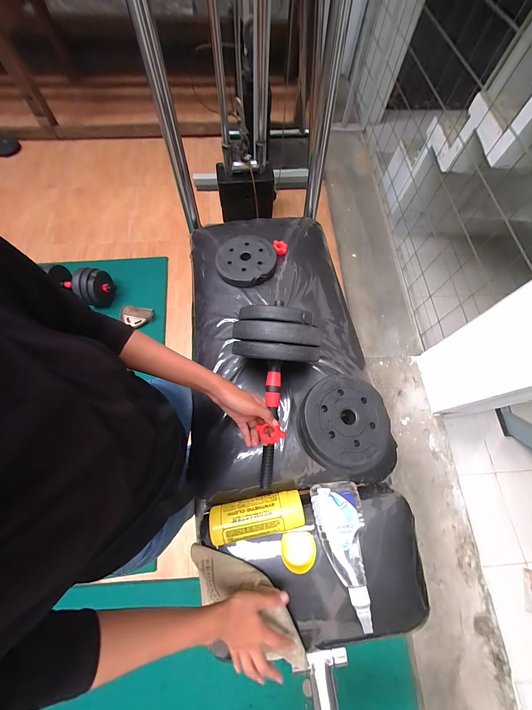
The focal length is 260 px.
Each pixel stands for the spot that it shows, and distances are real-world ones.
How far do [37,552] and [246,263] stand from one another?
683mm

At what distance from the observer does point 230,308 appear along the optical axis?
2.241ft

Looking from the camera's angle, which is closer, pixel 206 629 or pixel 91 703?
pixel 206 629

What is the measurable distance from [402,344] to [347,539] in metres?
1.113

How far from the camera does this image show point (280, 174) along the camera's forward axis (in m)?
1.693

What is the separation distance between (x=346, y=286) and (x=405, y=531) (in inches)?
45.92

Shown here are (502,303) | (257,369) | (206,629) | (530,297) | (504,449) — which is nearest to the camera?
(206,629)

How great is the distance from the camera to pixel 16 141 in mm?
1822

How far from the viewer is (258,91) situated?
1069mm

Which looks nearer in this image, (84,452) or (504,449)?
(84,452)

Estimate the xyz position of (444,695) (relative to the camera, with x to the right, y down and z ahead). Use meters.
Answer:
(0.589, 1.122, 0.853)

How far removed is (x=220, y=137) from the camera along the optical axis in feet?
6.069

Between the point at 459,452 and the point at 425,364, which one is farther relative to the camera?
the point at 459,452

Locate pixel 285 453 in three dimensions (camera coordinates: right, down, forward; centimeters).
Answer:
(4.1, 21.0, 55.1)

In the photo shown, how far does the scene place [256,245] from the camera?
2.453 feet

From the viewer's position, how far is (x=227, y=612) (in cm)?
39.1

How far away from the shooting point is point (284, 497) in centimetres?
51.9

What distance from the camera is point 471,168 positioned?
1.194m

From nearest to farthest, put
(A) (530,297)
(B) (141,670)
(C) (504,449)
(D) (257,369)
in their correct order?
(D) (257,369)
(A) (530,297)
(B) (141,670)
(C) (504,449)

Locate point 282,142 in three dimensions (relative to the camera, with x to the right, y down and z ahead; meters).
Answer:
(0.117, -1.500, 1.822)

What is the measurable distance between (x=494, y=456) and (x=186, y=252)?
2.068 m

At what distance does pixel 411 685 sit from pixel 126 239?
2.371 meters

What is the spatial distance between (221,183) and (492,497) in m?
1.951
